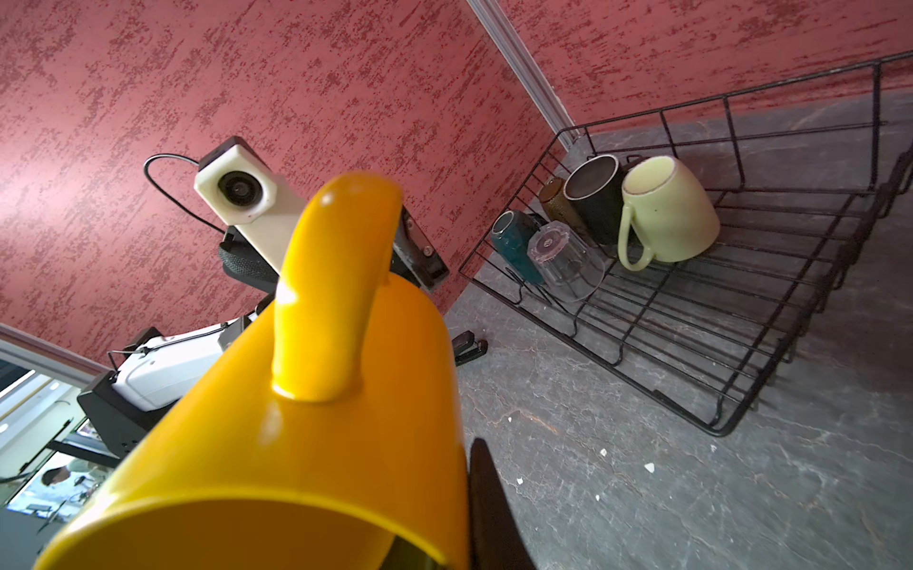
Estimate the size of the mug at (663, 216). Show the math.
Physical size ≈ 12.2 cm
Opposite edges: (650, 158), (674, 262)
Size in the image = √((674 − 650)² + (262 − 158)²) = 107 px
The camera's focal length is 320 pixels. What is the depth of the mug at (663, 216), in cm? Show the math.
Depth = focal length × physical size / size in the image = 320 × 12.2 / 107 = 36.5 cm
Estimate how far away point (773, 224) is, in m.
0.369
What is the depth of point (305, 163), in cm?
65.0
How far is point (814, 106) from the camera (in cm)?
40.9
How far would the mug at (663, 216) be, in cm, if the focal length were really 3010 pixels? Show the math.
Depth = focal length × physical size / size in the image = 3010 × 12.2 / 107 = 343.2 cm
